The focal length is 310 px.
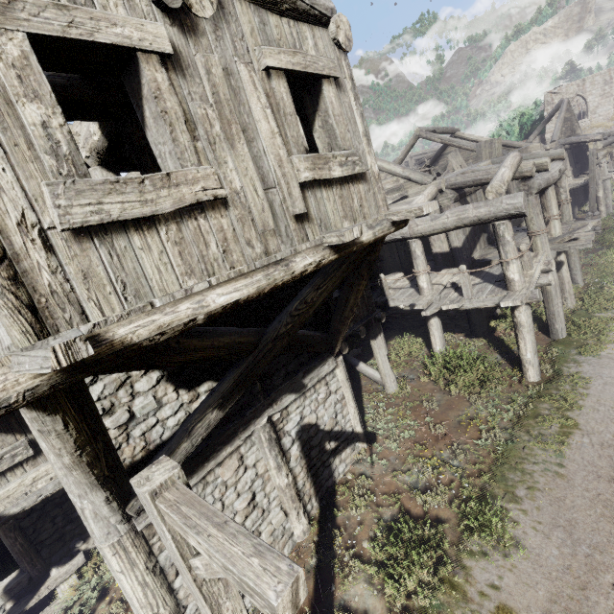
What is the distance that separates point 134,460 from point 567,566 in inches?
254

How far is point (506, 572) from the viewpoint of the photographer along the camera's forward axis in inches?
185

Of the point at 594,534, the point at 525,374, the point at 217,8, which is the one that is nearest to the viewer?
the point at 217,8

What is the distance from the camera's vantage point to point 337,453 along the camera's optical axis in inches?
285

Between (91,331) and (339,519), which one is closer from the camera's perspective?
(91,331)

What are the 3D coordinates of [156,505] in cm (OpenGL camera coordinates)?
(-108, -143, -221)

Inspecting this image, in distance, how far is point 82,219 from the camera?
2.12 meters

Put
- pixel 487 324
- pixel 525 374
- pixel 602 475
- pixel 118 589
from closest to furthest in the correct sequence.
pixel 602 475 < pixel 118 589 < pixel 525 374 < pixel 487 324

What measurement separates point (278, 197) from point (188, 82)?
1.28 metres

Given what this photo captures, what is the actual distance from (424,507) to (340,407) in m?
2.52

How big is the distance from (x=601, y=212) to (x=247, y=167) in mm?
28011

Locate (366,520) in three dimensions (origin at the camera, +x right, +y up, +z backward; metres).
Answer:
(1.22, -4.34, -6.25)

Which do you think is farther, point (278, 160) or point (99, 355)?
point (278, 160)

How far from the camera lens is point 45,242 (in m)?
2.04

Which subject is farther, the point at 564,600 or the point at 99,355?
the point at 564,600

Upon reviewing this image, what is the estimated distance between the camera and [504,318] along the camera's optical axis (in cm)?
1125

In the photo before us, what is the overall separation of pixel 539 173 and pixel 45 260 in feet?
41.9

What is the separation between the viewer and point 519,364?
8734mm

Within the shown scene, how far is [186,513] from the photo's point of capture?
2.03 m

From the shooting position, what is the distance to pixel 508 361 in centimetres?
937

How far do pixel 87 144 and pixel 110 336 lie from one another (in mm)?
5187

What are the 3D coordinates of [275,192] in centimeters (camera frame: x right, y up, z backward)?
(-34, 127, -340)

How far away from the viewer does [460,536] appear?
548cm
